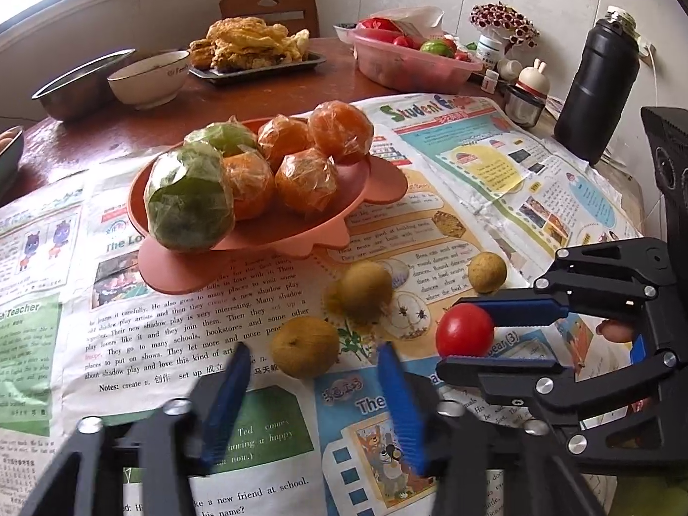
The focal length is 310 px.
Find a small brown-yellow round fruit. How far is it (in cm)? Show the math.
Location: (306, 346)
Edges: (271, 347), (339, 347)
Span in pixels = 339 - 271 = 68 px
True span ≈ 2.7 cm
Distance from the camera = focal length * true span / span in pixels = 310 * 2.7 / 68 = 12.3 cm
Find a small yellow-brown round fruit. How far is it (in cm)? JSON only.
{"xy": [487, 272], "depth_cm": 14.7}
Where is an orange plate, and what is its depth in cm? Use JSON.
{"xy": [366, 179], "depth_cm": 17.4}
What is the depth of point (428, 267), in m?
0.17
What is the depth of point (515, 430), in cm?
6.4
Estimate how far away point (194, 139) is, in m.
0.17
